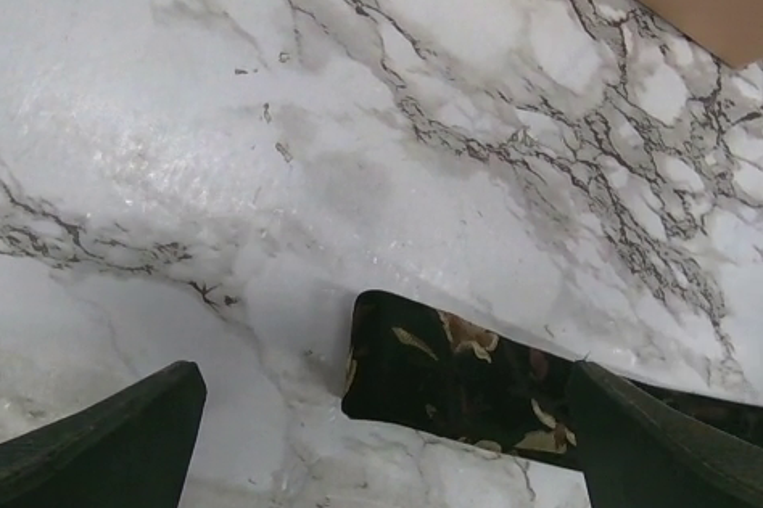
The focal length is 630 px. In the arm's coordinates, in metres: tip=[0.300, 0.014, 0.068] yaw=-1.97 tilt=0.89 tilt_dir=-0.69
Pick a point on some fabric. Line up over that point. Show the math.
Fabric: pixel (428, 370)
Going straight down, the gripper lands at: (358, 362)
Offset right in the picture ≈ 0.020 m
Offset up in the picture ≈ -0.003 m
Picture right, in the arm's axes = (cos(yaw), sin(yaw)) = (cos(-1.97), sin(-1.97)) = (-0.389, -0.921)
Picture up, in the arm's axes = (-sin(yaw), cos(yaw)) = (0.921, -0.389)
Move = offset right · picture right + offset up · picture up = 0.020 · (-0.389, -0.921) + (-0.003) · (0.921, -0.389) = (-0.011, -0.017) m
Goal = tip + move = (0.300, 0.014) + (-0.011, -0.017) = (0.289, -0.003) m
Distance to move = √((-0.011)² + (-0.017)²) = 0.02025 m
Lined up already (within 0.02 m)? 0.02025 ≥ 0.02, so no
